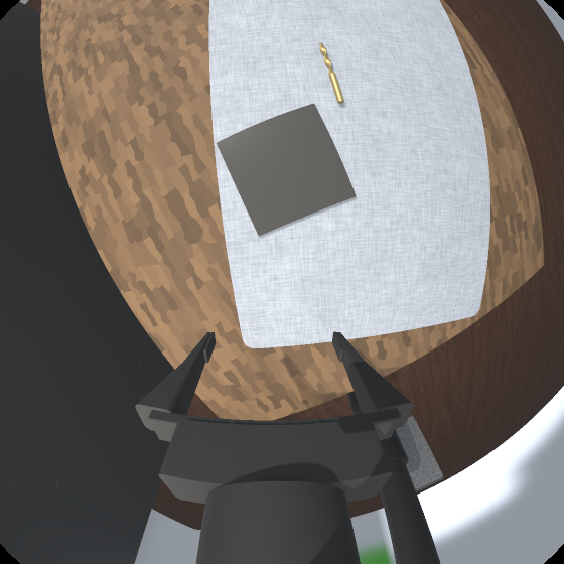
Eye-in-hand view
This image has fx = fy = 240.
Which is further into the scene, the tile at <286, 168> or the point at <428, 408>? Answer: The point at <428, 408>
What's the camera depth reading for the point at <510, 252>, in cm? Answer: 25 cm
what is distance of the point at <271, 277> to the camera
(Unit: cm) Answer: 26 cm
How far from the camera would you say the point at <229, 50> is, in cm? Answer: 18 cm
In this picture, how far from the camera is the point at <137, 101>, in cm? Answer: 19 cm
What's the distance to the point at <175, 349> from the camera position, in cm? Answer: 29 cm
